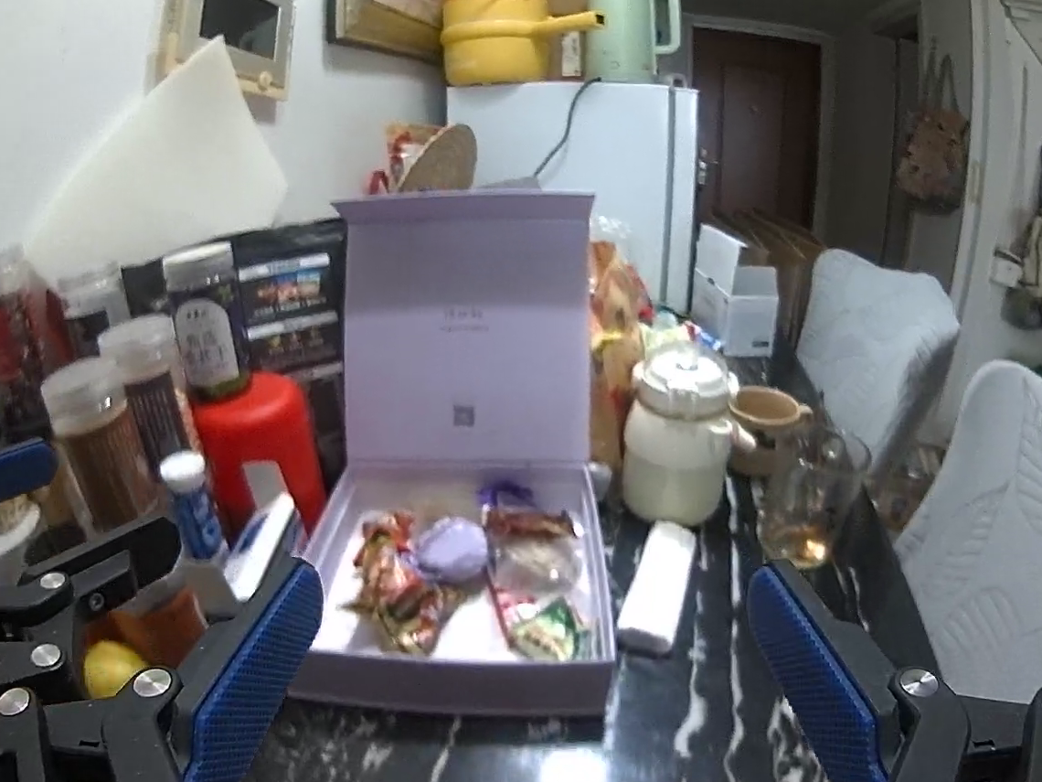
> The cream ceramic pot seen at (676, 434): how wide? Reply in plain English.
Best guess: 3.6 inches.
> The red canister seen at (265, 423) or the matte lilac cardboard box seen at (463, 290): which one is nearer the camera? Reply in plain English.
the red canister
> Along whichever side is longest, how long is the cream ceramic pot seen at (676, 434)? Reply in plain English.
6.1 inches end to end.
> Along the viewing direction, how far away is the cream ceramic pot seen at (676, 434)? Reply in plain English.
18.0 inches from the camera.
